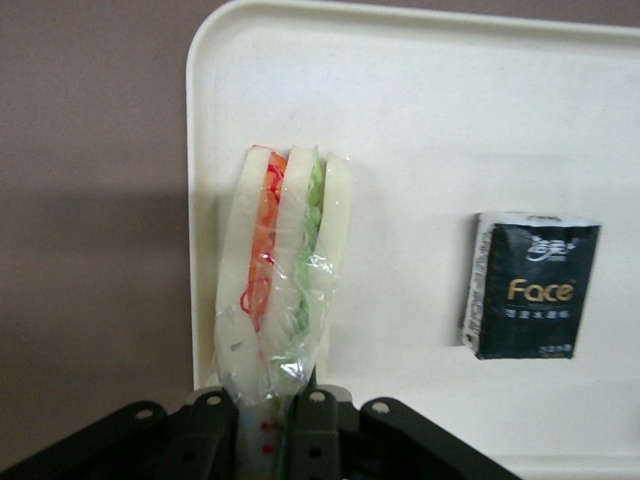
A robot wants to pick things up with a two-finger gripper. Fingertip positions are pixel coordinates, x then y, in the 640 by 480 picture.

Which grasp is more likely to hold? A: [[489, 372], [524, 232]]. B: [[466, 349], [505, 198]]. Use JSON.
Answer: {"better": "B", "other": "finger_hits_object"}

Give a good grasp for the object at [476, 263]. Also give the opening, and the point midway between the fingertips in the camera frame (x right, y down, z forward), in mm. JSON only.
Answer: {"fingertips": [[466, 350], [520, 196]], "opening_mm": 90, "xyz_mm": [91, 18, 209]}

